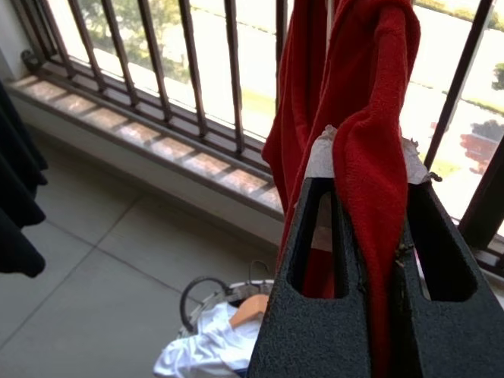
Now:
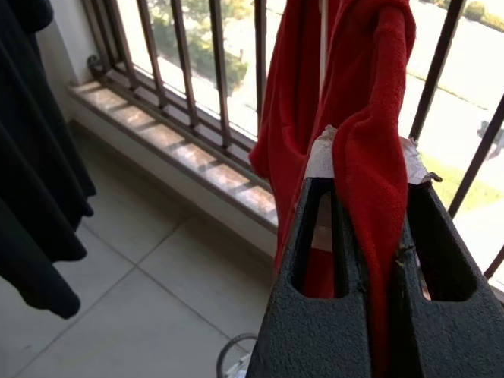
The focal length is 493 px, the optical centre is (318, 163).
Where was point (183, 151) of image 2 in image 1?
[127, 130]
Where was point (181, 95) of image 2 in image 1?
[119, 79]
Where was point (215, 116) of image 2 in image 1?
[154, 94]
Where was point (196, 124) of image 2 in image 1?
[137, 102]
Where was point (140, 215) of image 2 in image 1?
[94, 201]
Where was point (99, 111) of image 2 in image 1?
[40, 103]
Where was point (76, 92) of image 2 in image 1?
[14, 88]
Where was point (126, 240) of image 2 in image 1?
[82, 225]
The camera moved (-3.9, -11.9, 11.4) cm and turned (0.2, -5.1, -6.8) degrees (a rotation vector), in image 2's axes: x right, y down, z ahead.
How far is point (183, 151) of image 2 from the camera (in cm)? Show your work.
Match in image 1: (127, 130)
Lens distortion: small
Without the rotation = (127, 130) rotated by (-0.2, 5.1, 6.8) degrees = (181, 113)
Parallax in y = 113 - 151 = -38 px
Pixels from centre = 113 - 163 = -50 px
Depth = (focal length · move down - pixels from centre · move ahead) / parallax = (493 · (-11.9) - (-50) · 11.4) / (-38) = (-5866.7 - (-570)) / (-38) = -5296.7 / (-38) = 139.4 cm
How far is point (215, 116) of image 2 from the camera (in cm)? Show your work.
Match in image 1: (154, 94)
Lens distortion: small
Without the rotation = (154, 94) rotated by (-0.2, 5.1, 6.8) degrees = (210, 81)
Parallax in y = 81 - 116 = -35 px
Pixels from centre = 81 - 163 = -82 px
Depth = (focal length · move down - pixels from centre · move ahead) / parallax = (493 · (-11.9) - (-82) · 11.4) / (-35) = (-5866.7 - (-934.8)) / (-35) = -4931.9 / (-35) = 140.9 cm
